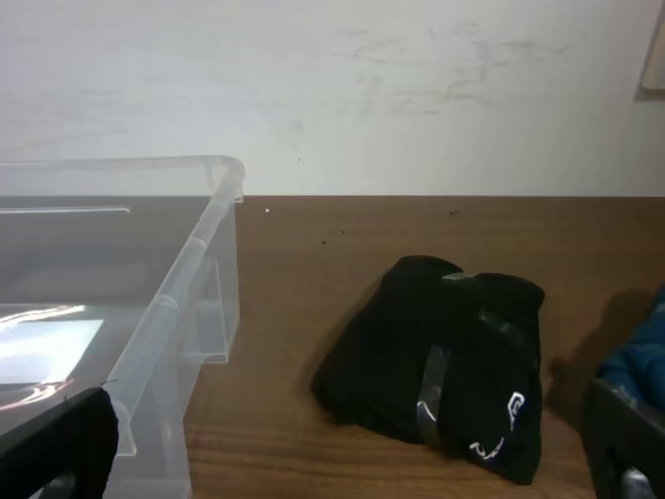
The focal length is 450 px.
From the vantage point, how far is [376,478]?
10.40 inches

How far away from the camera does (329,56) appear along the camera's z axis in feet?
1.791

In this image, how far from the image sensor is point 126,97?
58.0 centimetres

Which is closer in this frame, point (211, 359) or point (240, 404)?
point (240, 404)

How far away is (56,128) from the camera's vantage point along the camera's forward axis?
60.4 centimetres

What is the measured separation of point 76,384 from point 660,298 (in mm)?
445

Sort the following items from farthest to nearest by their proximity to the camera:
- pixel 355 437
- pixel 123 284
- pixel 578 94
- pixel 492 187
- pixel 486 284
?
1. pixel 492 187
2. pixel 578 94
3. pixel 123 284
4. pixel 486 284
5. pixel 355 437

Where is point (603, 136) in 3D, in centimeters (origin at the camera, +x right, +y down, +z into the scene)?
(35.4, -14.8, 58.5)

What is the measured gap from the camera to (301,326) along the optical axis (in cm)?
39.1

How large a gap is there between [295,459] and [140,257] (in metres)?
0.218

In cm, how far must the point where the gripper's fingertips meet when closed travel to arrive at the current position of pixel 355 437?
21.3

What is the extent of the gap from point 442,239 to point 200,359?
12.00 inches

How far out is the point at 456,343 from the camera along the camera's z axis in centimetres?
28.6

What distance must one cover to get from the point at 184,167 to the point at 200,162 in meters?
0.012

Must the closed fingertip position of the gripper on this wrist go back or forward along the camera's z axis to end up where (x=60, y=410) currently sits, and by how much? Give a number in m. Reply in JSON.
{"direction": "back", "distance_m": 0.019}

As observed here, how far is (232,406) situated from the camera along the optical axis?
1.027ft

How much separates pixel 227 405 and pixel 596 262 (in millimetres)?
397

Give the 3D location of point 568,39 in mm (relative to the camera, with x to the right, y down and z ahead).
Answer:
(280, -249, 529)

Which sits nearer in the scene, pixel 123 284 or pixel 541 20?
pixel 123 284

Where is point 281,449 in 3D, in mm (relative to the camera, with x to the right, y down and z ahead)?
(-32, 126, 283)

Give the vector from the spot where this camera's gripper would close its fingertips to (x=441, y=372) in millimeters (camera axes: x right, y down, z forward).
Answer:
(66, 39, 176)

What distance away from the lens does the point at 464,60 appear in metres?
0.543

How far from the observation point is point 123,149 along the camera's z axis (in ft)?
2.016

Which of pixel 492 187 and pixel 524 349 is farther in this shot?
pixel 492 187

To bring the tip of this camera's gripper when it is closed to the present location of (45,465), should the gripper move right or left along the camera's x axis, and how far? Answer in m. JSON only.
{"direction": "left", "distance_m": 0.044}

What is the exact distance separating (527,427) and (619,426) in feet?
0.668

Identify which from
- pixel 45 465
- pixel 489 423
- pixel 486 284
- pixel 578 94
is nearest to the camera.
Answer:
pixel 45 465
